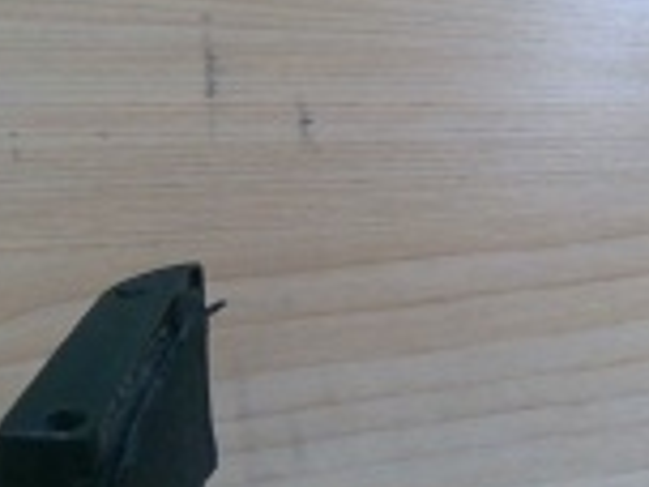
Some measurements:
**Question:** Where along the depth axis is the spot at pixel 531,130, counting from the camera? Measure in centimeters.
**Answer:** About 22.0 centimeters.

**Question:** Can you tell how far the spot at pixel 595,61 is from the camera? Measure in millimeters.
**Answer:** About 237 millimeters.

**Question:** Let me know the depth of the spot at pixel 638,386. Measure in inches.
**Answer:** About 7.1 inches.

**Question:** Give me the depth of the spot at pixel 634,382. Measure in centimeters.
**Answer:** About 18.0 centimeters.

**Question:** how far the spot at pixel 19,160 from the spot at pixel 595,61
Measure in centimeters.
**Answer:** About 14.2 centimeters.

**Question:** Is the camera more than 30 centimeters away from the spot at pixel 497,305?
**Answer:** No.

